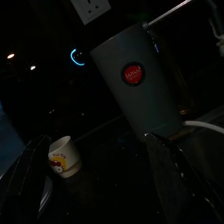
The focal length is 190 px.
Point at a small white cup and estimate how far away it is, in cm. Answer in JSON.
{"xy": [63, 156], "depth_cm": 47.1}
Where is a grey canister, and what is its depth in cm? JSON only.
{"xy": [140, 88], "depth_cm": 38.7}
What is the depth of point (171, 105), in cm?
41.0
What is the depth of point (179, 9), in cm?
35.0
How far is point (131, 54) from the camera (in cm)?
37.2
